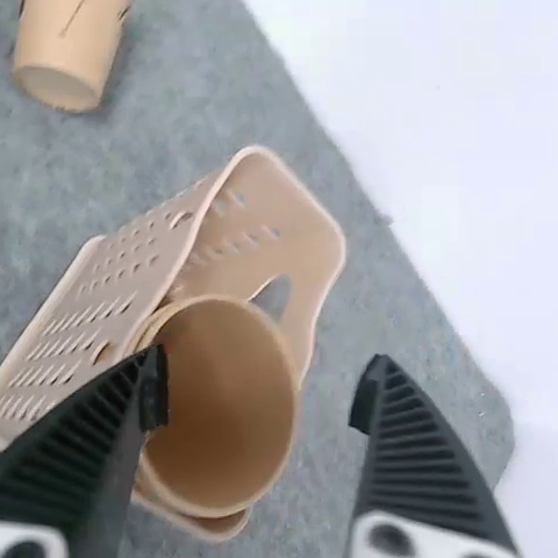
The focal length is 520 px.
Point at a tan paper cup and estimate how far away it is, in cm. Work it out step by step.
Pixel: (68, 37)
Endpoints: (18, 33), (112, 59)
Apparent size = sqrt((112 - 18)^2 + (59 - 33)^2) = 98 px
Physical size ≈ 5.4 cm
Distance from the camera = focal length * physical size / apparent size = 520 * 5.4 / 98 = 28.7 cm
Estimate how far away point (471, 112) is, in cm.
43.1
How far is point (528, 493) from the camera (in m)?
0.57
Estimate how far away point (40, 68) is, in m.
0.30
